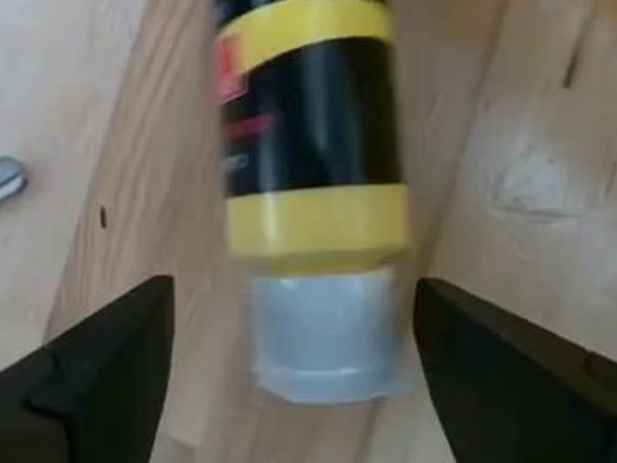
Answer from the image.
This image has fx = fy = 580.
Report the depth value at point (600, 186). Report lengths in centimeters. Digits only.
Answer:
12.4
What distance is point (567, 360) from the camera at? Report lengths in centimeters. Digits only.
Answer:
7.6
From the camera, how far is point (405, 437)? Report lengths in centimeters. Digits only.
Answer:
12.8
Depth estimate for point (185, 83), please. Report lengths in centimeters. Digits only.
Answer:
13.0
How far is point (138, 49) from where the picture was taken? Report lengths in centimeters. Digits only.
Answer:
13.1
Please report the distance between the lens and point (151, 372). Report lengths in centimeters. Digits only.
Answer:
8.8
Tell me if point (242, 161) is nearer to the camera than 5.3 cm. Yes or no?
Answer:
no
